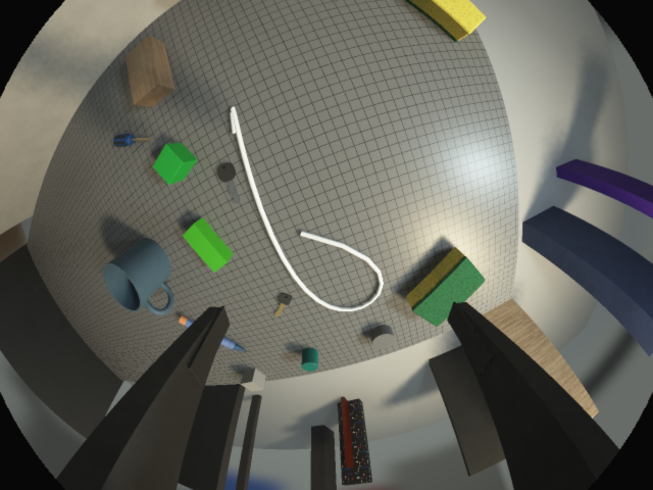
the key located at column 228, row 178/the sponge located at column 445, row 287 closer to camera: key
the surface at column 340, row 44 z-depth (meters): 0.180
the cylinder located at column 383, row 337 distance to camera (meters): 0.333
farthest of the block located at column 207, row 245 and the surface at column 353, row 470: surface at column 353, row 470
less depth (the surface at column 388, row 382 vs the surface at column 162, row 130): surface at column 162, row 130
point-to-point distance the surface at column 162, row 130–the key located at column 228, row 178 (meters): 0.125
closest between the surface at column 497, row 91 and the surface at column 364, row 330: surface at column 497, row 91
